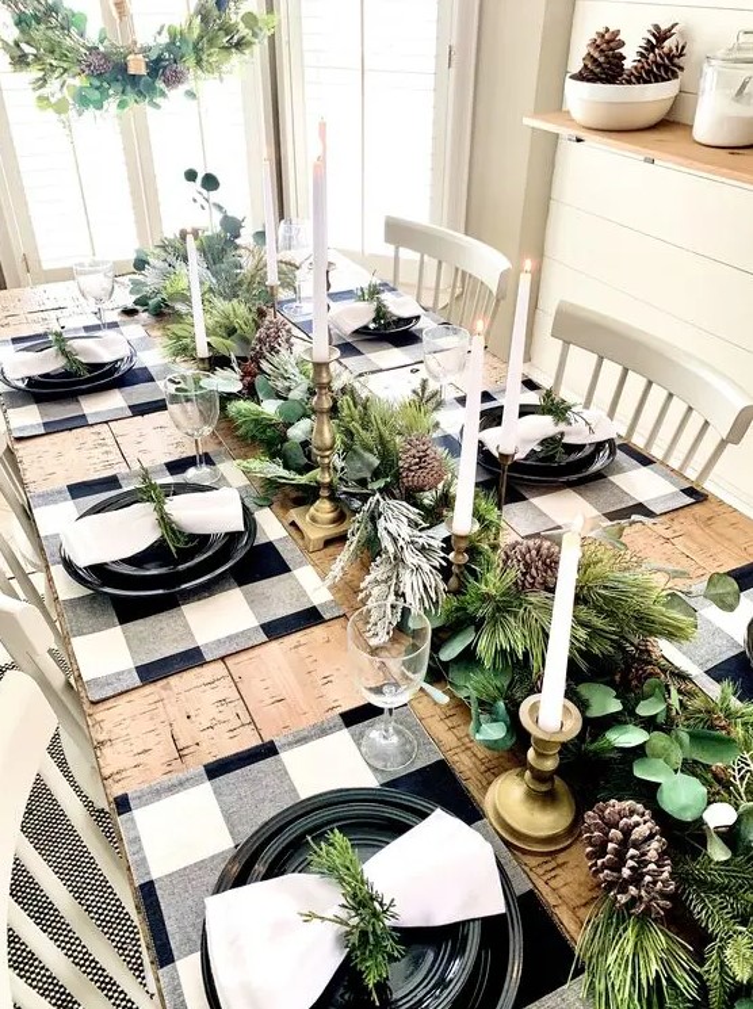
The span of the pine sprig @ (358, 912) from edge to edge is 0.1 metres.
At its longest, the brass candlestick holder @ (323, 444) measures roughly 0.3 metres.
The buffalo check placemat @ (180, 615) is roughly 0.4 metres across.
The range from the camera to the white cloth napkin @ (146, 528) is 1.6 metres.
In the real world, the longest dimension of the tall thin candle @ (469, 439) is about 0.2 metres.
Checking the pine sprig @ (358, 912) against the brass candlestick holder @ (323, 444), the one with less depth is the pine sprig.
